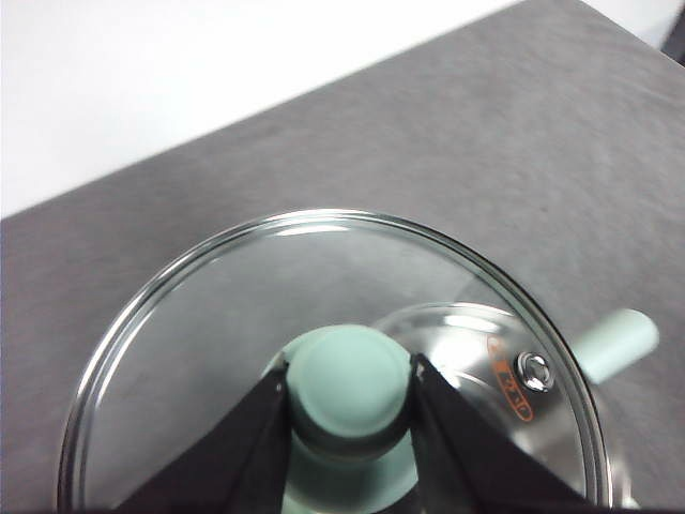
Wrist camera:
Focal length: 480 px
The camera sees point column 181, row 480 at a depth of 73 mm.
The camera sees point column 283, row 303 at a depth of 175 mm.
The camera sees point column 599, row 106 at a depth of 631 mm.
The camera sees point column 217, row 244 at a depth of 169 mm.
The camera sees point column 263, row 333 at a depth of 172 mm.
The camera sees point column 15, row 116 at a depth of 405 mm.
Along the camera's viewing axis, point column 317, row 346 is 112 mm out.
